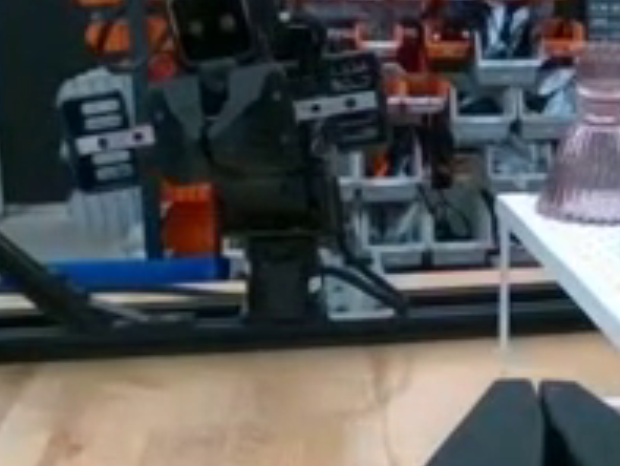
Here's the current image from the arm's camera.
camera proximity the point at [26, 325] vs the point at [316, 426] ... The point at [316, 426]
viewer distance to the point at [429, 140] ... 243.5 centimeters
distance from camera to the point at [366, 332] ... 76.5 centimeters
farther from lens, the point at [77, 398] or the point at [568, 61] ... The point at [568, 61]
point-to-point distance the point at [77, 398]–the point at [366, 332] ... 21.0 centimeters
